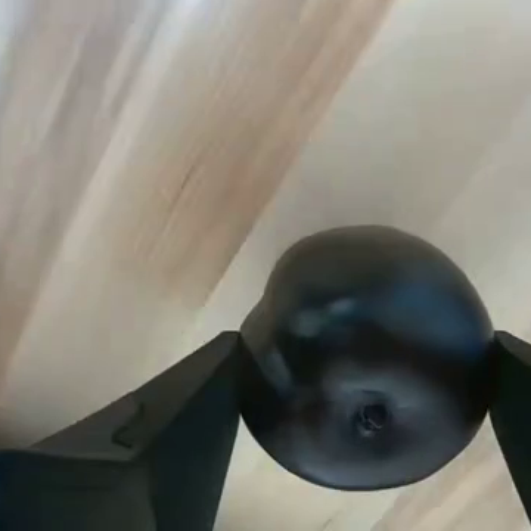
the dark purple round fruit near [368, 331] grip opening (metres): 0.047
measured depth of the dark purple round fruit near [368, 331] (metres): 0.087
